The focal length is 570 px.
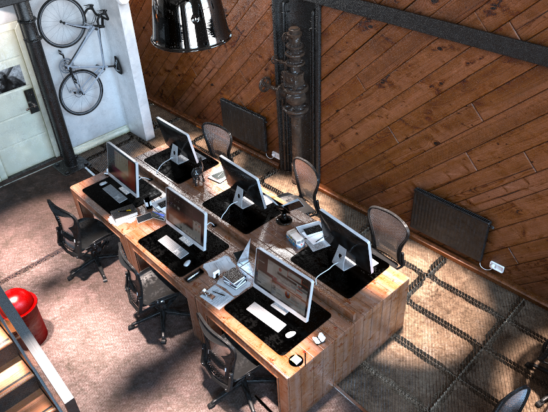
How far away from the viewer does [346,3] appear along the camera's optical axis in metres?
6.43

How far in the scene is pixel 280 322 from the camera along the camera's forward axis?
17.8ft

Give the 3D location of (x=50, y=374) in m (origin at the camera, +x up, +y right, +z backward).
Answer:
(-1.25, -1.65, -4.27)

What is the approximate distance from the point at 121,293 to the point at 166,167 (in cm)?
181

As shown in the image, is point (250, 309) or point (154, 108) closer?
point (250, 309)

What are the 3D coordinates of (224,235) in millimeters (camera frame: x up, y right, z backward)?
(-333, -570, -6518)

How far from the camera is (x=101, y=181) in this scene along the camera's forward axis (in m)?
7.47

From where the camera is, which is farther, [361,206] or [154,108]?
[154,108]

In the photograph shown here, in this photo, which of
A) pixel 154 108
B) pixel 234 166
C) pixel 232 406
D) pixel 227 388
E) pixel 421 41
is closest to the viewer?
pixel 227 388

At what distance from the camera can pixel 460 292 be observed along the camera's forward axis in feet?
21.8

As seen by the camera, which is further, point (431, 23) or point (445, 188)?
point (445, 188)

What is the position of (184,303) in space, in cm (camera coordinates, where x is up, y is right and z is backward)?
(-114, -104, -671)

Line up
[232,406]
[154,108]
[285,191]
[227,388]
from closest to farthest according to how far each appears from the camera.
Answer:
[227,388], [232,406], [285,191], [154,108]

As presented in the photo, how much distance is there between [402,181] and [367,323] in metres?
2.25

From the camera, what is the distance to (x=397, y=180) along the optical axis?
720 centimetres

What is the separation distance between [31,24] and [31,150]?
215cm

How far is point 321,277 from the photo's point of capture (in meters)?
5.90

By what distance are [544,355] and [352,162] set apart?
3.43 metres

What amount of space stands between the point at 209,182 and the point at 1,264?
2.87m

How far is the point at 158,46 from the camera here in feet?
10.0

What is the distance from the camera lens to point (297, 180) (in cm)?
733

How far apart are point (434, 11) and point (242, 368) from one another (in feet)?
13.2

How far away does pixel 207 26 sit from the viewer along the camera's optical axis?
117 inches
